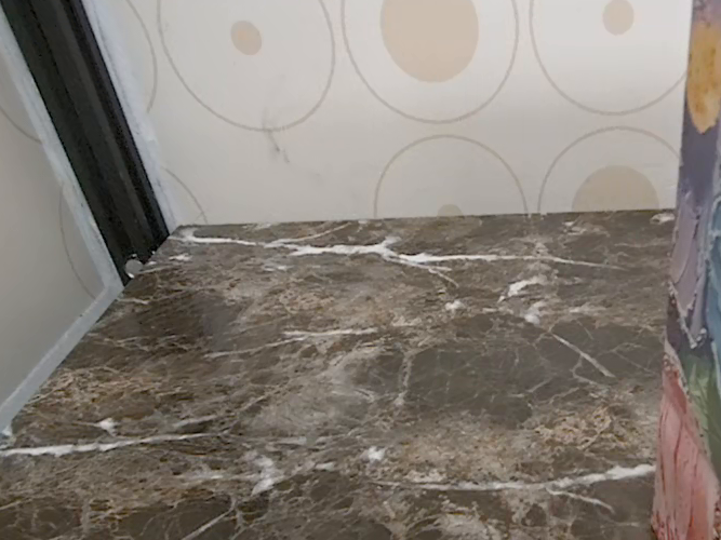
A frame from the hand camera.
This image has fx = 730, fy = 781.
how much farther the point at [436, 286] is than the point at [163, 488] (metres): 0.089
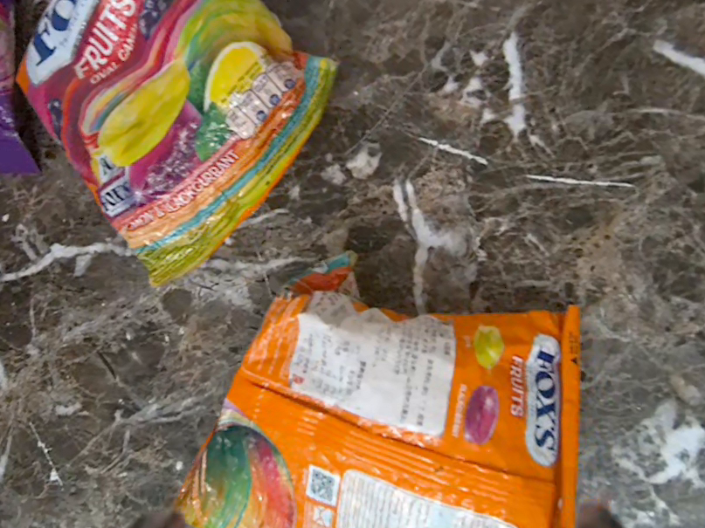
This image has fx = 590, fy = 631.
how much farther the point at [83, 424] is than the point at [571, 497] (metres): 0.105
